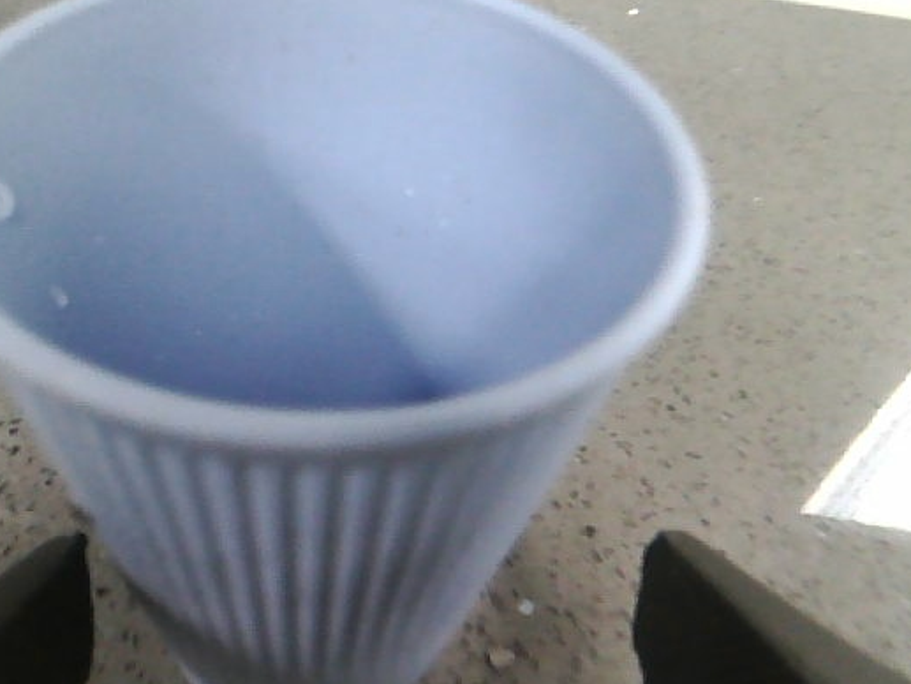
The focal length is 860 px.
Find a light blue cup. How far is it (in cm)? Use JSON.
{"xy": [311, 244], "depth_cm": 14.7}
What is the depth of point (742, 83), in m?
0.32
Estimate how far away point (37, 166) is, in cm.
10.3
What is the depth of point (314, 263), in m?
0.15
